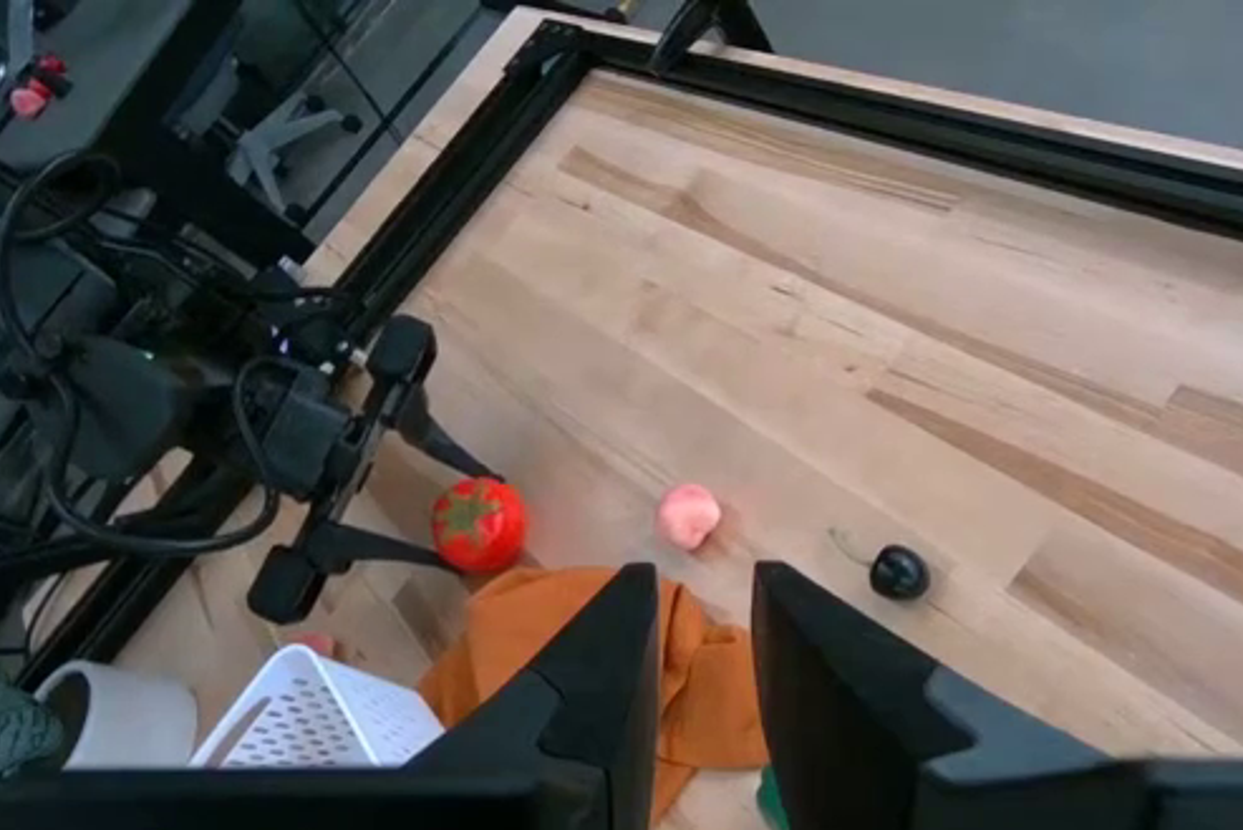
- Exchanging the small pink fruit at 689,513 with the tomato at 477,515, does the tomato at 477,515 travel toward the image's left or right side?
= right
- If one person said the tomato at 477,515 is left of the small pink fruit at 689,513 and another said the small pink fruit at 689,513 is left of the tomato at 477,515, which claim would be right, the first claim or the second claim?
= the first claim
